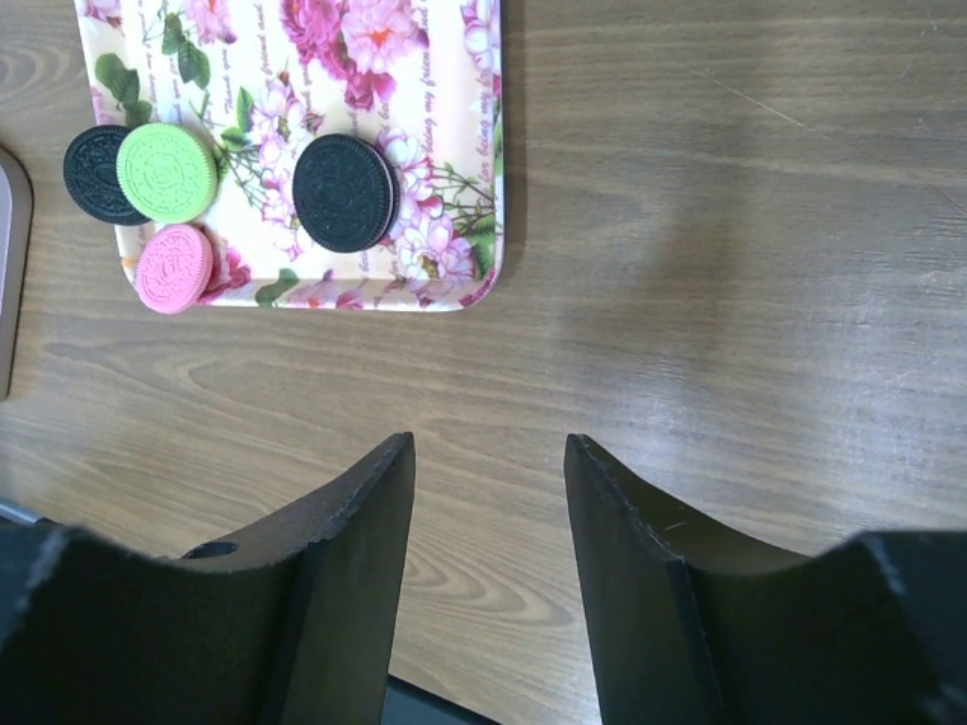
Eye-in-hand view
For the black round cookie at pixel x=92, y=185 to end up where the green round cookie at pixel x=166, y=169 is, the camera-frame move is 4.1 centimeters right, 0.4 centimeters up and 0.9 centimeters back.
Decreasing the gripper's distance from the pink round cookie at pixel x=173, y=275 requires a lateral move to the left.
